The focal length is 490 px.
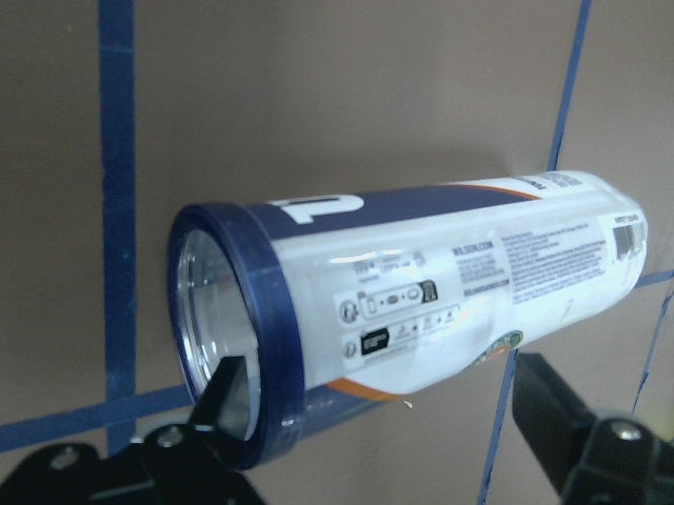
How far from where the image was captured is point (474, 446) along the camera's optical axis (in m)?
0.329

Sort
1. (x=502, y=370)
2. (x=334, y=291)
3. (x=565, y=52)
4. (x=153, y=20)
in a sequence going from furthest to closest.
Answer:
(x=502, y=370) > (x=565, y=52) > (x=153, y=20) > (x=334, y=291)

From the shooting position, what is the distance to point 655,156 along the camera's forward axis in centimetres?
37.3

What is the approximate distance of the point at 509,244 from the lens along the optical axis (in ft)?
0.562

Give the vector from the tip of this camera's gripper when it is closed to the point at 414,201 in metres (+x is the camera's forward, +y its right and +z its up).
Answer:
(0.007, 0.012, 0.055)

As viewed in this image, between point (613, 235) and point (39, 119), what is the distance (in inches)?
8.46

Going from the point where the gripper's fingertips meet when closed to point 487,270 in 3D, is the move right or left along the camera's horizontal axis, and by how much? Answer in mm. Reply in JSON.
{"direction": "right", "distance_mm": 35}

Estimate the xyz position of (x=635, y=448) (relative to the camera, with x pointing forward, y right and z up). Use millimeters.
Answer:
(95, 56, -39)

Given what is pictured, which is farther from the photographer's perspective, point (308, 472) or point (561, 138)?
point (561, 138)

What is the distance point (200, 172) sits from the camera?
171 millimetres

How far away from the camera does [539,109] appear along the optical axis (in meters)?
0.273

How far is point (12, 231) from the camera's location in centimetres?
14.3

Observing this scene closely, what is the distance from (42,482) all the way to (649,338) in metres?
0.512

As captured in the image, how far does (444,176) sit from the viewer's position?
242 millimetres

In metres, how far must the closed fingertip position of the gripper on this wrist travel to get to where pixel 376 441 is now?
0.125

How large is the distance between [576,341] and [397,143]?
0.820 feet

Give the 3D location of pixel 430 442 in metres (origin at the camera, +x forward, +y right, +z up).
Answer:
(0.297, 0.051, -0.116)

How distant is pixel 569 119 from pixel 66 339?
281mm

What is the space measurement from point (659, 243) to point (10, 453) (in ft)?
1.532

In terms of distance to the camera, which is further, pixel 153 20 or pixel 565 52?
pixel 565 52

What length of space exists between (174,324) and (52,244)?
0.047m

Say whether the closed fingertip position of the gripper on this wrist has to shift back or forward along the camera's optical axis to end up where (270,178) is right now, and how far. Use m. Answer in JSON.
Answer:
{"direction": "forward", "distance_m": 0.028}

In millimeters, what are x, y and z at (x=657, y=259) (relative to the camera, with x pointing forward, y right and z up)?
(428, 272, -8)

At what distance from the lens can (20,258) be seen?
146mm

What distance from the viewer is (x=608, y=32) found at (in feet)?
0.957

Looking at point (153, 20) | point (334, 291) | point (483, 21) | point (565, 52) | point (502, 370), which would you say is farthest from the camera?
point (502, 370)

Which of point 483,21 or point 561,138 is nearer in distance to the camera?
point 483,21
